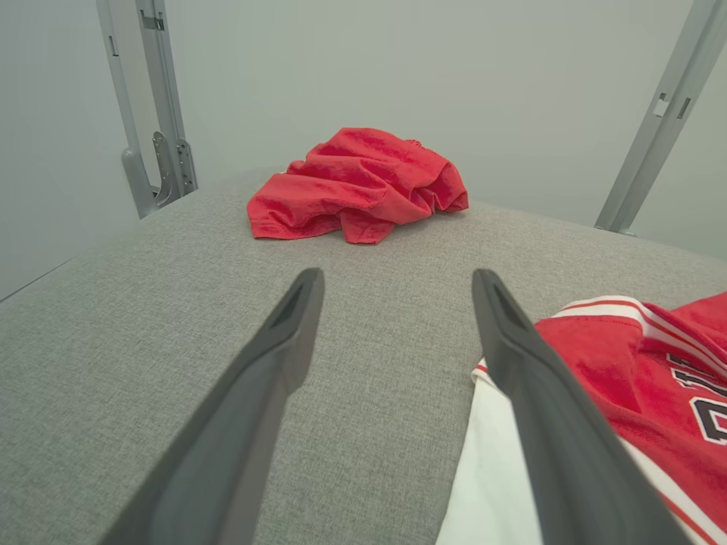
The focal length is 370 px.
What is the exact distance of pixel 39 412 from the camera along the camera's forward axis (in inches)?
8.08

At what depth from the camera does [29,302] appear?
277mm

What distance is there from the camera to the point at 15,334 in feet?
0.816

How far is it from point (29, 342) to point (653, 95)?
0.855 metres

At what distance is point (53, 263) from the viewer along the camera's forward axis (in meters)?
0.700

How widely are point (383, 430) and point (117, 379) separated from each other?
0.518ft

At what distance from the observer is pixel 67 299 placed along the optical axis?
27.8 cm

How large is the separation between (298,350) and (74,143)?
82.9 cm

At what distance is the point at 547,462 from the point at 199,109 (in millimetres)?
978

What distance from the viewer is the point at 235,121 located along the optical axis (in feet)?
2.762

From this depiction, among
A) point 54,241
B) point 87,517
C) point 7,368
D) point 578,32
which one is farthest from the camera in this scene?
point 54,241

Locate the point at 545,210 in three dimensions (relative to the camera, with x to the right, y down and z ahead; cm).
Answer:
(37.6, -12.7, 73.8)

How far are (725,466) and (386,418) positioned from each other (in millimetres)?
172

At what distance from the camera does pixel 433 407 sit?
21.5cm

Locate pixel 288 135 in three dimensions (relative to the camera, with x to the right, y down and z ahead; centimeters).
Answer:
(-16.6, -30.5, 82.4)

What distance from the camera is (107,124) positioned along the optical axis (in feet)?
2.413

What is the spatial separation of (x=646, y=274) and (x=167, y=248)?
1.455 ft

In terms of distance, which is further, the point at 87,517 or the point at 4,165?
the point at 4,165

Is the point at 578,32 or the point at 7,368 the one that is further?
the point at 578,32

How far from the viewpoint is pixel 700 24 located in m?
0.507

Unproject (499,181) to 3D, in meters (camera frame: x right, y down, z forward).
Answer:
(0.279, -0.187, 0.737)

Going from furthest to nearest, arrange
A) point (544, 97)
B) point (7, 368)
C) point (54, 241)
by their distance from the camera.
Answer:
point (54, 241)
point (544, 97)
point (7, 368)

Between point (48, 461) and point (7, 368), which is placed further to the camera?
point (7, 368)
